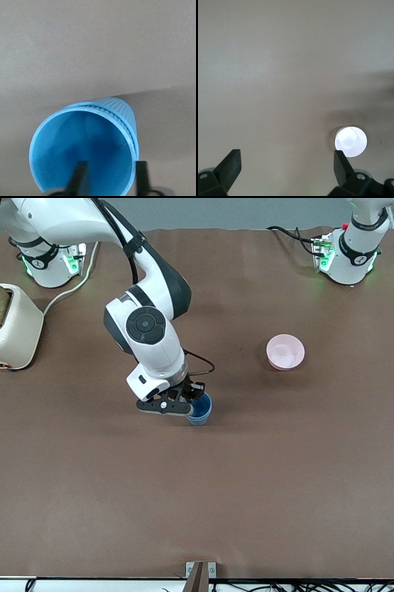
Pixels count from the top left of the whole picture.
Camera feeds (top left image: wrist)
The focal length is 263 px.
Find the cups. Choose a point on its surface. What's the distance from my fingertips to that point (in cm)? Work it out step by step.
Where the fingertips would meet: pixel (111, 175), depth ≈ 16.4 cm
Cups: pixel (83, 153), depth ≈ 26.7 cm
Forward = object depth - fingertip depth = 26.7 - 16.4 = 10.3 cm
Right of the fingertips ≈ -3.5 cm
Down from the fingertips ≈ 1.5 cm
Total distance = √(forward² + right² + down²) = √(10.3² + (-3.5)² + 1.5²) = 11.0 cm
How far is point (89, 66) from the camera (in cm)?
31.1
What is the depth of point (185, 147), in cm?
30.9
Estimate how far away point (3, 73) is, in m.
0.323
